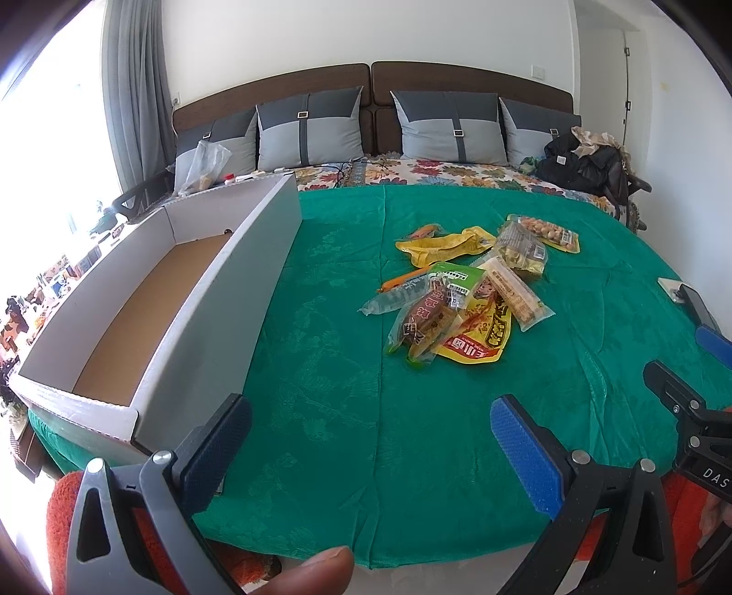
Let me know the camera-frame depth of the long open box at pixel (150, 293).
368 mm

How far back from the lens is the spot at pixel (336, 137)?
1156 mm

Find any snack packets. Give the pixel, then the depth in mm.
(466, 284), 253 mm

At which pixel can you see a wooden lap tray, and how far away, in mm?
Wooden lap tray not found

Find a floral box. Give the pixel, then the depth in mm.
Not in the image

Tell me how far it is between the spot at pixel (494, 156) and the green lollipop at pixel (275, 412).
Not in this picture

